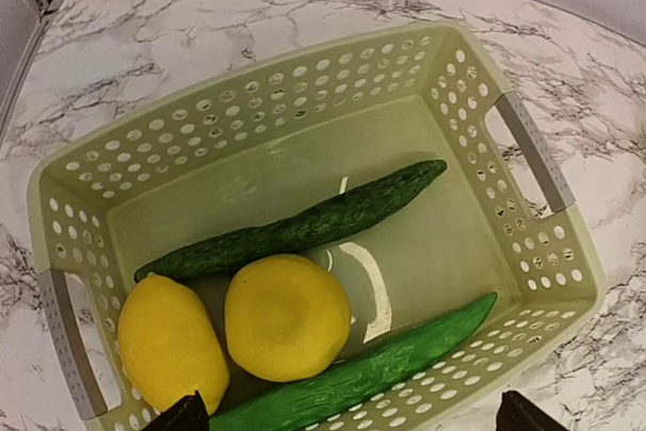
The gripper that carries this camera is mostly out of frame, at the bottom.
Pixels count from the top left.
Along where the gripper points, the separation between its tips and the pale green perforated basket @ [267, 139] is eight inches.
The remaining forward travel before the fingers are even with the dark green cucumber @ [294, 405] is three inches.
The fingertips would draw level with the lemon @ [288, 312] after a forward move of three inches.
